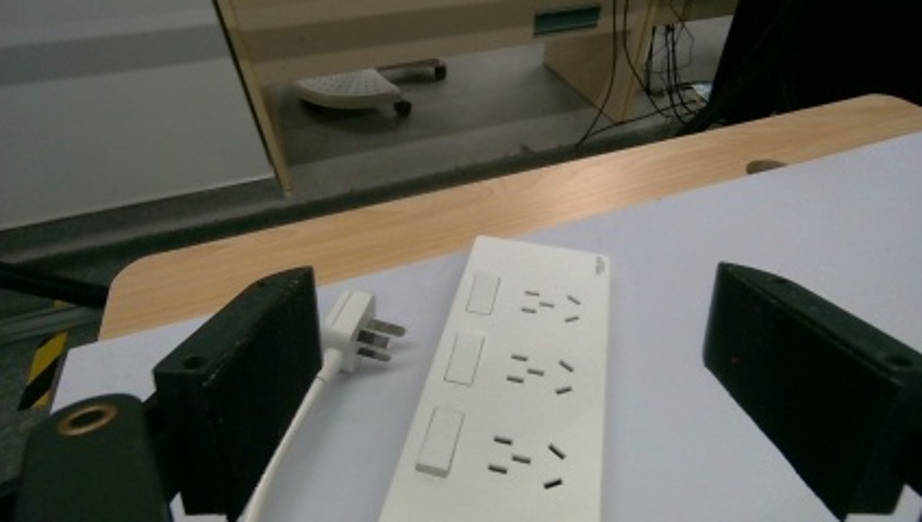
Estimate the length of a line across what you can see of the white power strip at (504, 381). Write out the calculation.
True span ≈ 8.6 cm
Edge pixels: (428, 379), (606, 386)
Apparent span = sqrt((606 - 428)^2 + (386 - 379)^2) = 178 px
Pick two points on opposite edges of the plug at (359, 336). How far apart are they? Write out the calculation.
True span ≈ 4.0 cm
Edge pixels: (333, 309), (385, 362)
Apparent span = sqrt((385 - 333)^2 + (362 - 309)^2) = 74 px
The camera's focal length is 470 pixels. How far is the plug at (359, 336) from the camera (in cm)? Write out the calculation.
Depth = focal length * true span / apparent span = 470 * 4.0 / 74 = 25.4 cm
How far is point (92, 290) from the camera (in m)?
1.061
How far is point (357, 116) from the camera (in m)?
1.727
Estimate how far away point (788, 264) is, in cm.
31.8
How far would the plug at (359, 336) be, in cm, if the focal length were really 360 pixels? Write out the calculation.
Depth = focal length * true span / apparent span = 360 * 4.0 / 74 = 19.5 cm
